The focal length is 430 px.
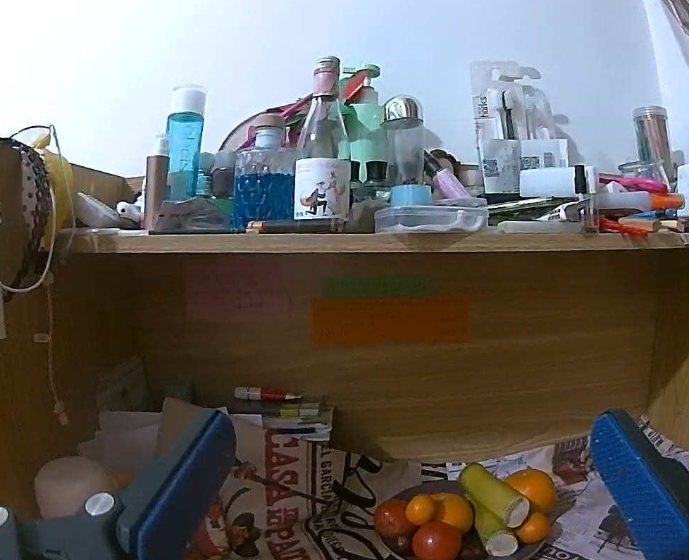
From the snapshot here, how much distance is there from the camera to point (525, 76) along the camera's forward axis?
49.1 cm

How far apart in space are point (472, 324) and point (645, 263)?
11.53 inches

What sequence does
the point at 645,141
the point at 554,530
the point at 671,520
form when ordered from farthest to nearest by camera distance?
the point at 645,141 > the point at 554,530 > the point at 671,520

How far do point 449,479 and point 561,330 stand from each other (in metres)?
0.27

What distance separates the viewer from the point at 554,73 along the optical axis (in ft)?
1.76

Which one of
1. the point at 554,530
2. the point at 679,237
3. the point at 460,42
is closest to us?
the point at 679,237

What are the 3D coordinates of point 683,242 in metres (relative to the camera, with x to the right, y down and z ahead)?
(0.323, -0.039, 0.325)

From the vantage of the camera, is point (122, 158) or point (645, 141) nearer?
point (645, 141)

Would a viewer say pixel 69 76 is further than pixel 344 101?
Yes

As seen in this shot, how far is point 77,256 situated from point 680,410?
80.2cm

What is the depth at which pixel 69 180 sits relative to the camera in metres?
0.35

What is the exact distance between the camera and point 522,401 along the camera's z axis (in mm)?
564

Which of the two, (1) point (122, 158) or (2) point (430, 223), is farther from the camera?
(1) point (122, 158)

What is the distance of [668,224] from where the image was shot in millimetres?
342

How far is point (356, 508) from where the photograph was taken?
496mm

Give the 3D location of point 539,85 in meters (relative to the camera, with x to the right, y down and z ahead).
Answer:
(0.252, -0.265, 0.497)

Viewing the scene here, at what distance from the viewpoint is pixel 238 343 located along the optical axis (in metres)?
0.56

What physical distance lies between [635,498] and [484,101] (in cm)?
51.2

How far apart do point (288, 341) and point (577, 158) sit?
0.48m

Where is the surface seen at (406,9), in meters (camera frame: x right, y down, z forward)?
(0.075, -0.392, 0.536)

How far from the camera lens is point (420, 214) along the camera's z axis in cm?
32.8

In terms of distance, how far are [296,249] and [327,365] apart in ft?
0.86

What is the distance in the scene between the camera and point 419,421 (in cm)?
56.9
